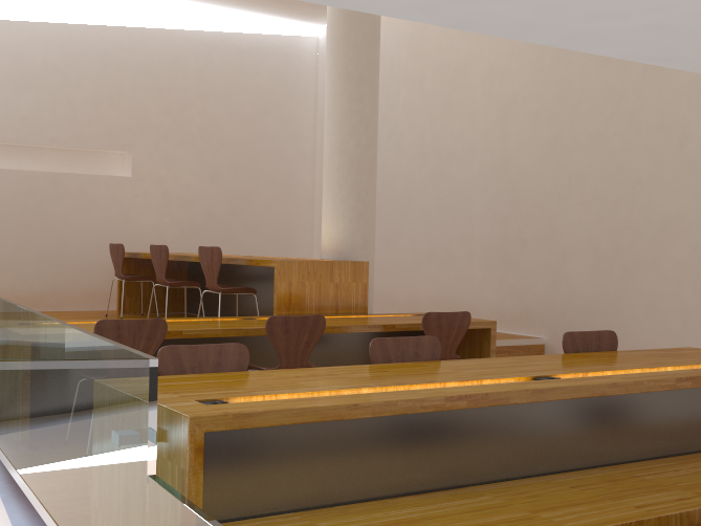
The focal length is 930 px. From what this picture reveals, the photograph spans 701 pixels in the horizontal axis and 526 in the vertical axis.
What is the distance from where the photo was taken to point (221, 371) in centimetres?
360

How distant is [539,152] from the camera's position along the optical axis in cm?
782

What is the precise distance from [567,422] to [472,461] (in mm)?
459

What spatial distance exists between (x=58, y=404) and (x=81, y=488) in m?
0.46

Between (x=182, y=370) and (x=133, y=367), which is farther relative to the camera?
(x=182, y=370)

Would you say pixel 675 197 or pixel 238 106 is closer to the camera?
pixel 675 197

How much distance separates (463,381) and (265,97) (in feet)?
24.4

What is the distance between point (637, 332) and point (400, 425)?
4445mm

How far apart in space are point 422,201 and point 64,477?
6136 mm

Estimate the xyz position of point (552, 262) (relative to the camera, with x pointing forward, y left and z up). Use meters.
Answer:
(7.68, -1.65, 0.00)

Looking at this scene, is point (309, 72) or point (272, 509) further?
point (309, 72)

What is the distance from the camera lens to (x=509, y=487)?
10.3 feet

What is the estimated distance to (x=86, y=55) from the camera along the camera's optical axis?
9.21 meters

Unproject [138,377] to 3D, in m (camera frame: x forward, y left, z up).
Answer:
(2.58, 0.59, -0.32)

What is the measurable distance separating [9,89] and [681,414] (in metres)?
7.18

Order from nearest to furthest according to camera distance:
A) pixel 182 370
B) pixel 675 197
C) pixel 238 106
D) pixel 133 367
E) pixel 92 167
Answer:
1. pixel 133 367
2. pixel 182 370
3. pixel 675 197
4. pixel 92 167
5. pixel 238 106

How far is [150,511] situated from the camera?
2.46 metres

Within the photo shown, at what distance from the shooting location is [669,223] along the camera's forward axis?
266 inches

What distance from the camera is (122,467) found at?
2.71 metres

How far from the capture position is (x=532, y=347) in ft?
25.1

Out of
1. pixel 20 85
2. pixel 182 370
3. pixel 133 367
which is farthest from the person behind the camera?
pixel 20 85

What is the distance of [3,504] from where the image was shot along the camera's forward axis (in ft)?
14.1

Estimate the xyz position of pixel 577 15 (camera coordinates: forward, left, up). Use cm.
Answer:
(60, -14, 16)
